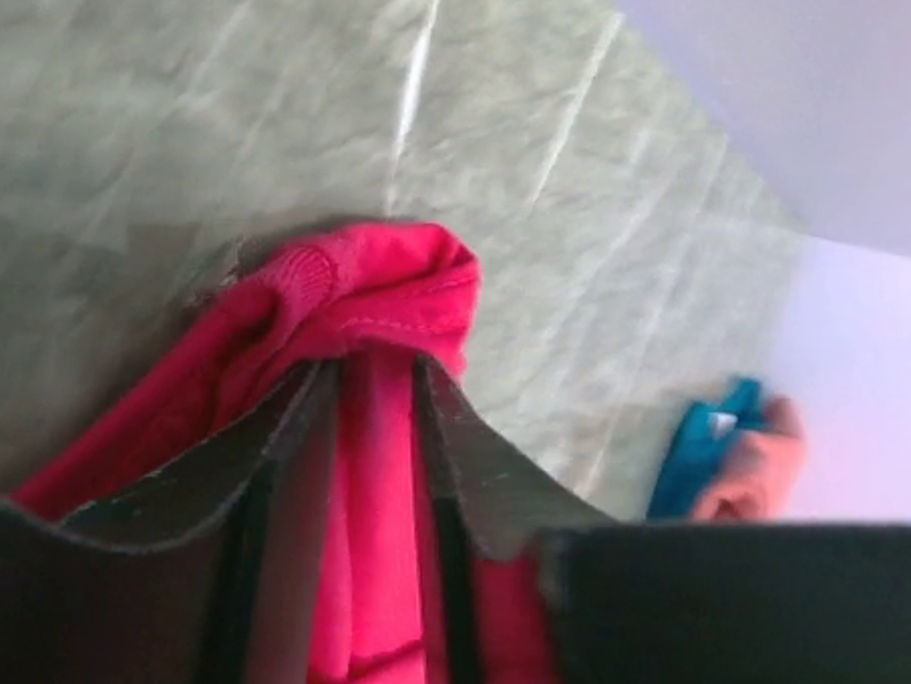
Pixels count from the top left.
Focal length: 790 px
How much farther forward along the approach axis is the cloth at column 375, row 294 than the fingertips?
roughly 10 mm
